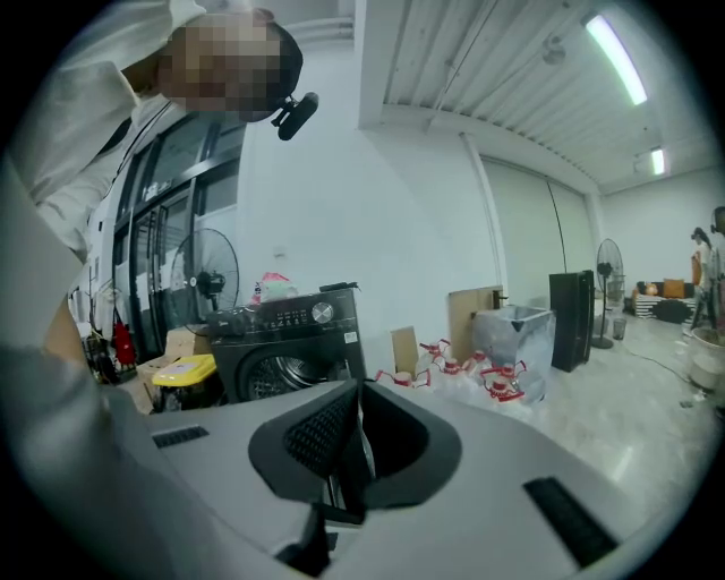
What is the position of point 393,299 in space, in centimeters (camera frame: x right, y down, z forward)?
(24.5, 3.8, 139.1)

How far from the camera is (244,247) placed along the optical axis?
1.269 metres

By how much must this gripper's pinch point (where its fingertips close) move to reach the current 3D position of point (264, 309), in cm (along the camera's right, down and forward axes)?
(-32.6, -0.3, 42.4)

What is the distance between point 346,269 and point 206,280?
42.02 inches

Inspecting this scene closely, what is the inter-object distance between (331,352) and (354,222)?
1110 millimetres

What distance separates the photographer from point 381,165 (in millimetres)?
1331

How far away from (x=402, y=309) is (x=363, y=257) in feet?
1.760

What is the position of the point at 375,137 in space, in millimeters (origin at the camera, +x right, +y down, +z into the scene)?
(113, -1515, 1311)

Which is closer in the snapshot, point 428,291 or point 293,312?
point 293,312

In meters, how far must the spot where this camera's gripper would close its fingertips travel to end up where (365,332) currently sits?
1.306

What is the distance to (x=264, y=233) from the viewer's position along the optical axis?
1.283m

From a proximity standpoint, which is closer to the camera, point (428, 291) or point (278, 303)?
point (278, 303)

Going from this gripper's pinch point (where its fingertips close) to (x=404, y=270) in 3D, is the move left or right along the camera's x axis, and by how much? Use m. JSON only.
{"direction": "right", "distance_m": 0.348}

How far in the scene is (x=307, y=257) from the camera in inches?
52.10

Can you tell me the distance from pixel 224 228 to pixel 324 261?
1.384m

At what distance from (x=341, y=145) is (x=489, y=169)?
189.5 cm

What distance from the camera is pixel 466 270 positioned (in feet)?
4.723

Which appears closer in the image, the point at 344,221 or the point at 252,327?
the point at 252,327

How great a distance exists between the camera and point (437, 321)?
1431 mm

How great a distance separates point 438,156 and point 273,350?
2.086 m

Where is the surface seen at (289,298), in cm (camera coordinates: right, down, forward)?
(-24.4, 1.1, 53.9)

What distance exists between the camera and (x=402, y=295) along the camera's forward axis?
139.6 centimetres

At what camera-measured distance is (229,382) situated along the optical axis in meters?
0.549

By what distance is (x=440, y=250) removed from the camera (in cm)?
140.9

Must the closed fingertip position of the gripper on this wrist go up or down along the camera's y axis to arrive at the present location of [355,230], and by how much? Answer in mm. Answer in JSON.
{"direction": "up", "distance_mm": 576}
